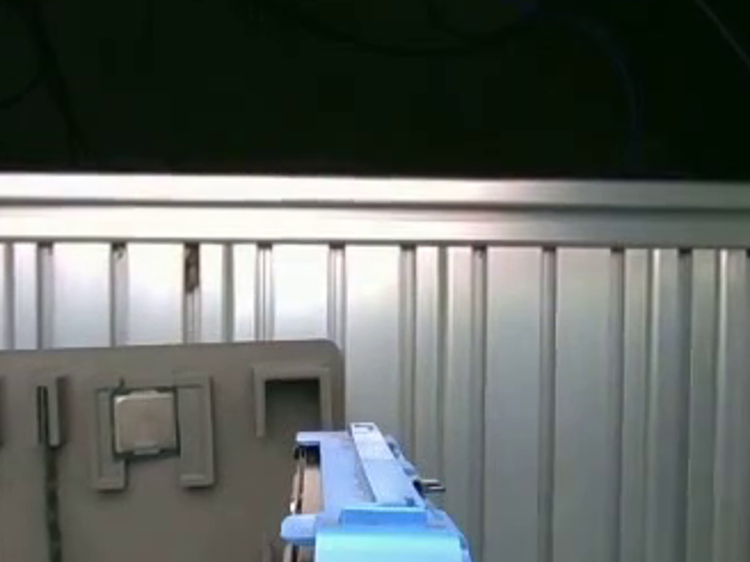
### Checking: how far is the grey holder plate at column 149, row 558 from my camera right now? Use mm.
494

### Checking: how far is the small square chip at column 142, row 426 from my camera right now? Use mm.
483

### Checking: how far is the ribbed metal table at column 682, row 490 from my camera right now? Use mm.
519

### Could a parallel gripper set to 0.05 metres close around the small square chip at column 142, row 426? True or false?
True.

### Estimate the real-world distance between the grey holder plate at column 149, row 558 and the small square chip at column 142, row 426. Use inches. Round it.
3

